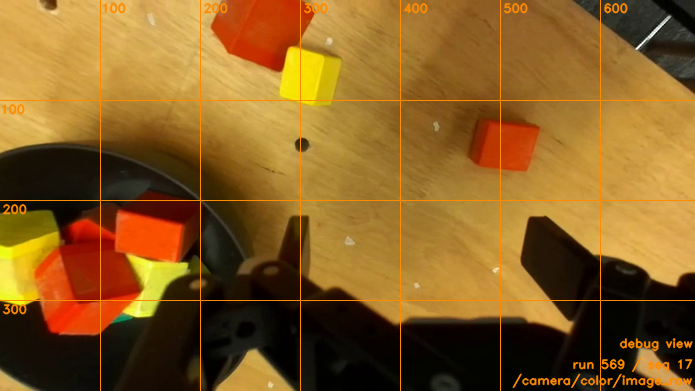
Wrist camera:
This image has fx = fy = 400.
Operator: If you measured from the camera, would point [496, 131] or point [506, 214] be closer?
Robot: point [496, 131]
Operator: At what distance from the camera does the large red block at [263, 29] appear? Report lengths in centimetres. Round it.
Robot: 20
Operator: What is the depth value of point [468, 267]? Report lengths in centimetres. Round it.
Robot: 29
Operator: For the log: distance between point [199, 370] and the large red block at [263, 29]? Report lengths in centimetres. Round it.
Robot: 17
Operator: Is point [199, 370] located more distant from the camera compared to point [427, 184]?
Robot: No.
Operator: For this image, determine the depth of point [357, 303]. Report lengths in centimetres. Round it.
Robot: 9
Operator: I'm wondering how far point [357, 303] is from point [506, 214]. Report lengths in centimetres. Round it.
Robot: 21
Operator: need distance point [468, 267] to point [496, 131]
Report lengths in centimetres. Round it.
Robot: 11
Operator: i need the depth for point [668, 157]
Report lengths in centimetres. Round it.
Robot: 26
